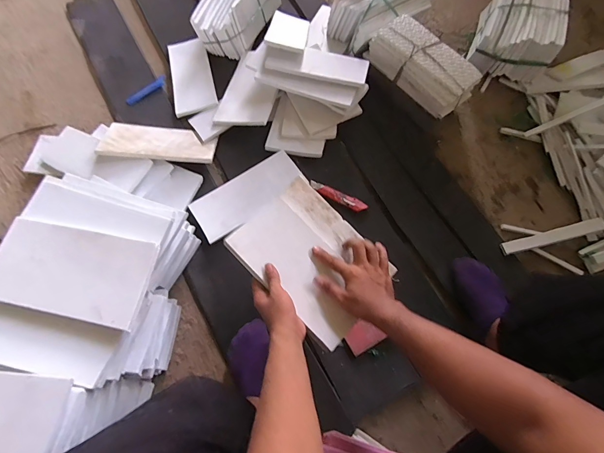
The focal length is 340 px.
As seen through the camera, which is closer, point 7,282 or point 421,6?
point 7,282

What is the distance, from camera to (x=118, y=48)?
3.453 ft

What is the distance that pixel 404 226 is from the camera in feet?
2.728

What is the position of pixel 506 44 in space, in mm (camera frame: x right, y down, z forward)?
(549, -488, 878)

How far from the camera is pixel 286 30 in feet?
3.160

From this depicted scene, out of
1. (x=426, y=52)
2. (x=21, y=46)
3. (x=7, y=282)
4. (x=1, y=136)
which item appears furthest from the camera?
(x=21, y=46)

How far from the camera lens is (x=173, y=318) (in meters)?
0.757

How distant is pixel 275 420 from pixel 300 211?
1.178 feet

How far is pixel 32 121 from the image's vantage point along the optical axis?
3.274ft

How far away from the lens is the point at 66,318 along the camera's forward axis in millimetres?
549

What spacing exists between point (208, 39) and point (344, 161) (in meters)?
0.545

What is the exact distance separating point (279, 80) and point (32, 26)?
900 millimetres

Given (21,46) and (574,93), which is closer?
(574,93)

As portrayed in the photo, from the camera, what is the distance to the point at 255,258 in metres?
0.620

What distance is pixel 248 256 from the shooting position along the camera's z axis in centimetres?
62.1

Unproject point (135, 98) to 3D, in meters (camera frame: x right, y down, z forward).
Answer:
(-0.486, -0.377, 1.006)

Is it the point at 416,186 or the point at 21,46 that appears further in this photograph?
the point at 21,46

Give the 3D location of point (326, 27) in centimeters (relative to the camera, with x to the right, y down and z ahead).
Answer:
(7.9, -62.2, 104.3)

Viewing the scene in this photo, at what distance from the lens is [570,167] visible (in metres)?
0.831

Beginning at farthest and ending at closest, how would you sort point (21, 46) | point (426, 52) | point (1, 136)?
point (21, 46)
point (1, 136)
point (426, 52)

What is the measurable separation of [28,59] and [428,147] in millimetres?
1259

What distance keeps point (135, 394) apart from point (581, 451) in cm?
70.0

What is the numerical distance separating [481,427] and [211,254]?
631mm
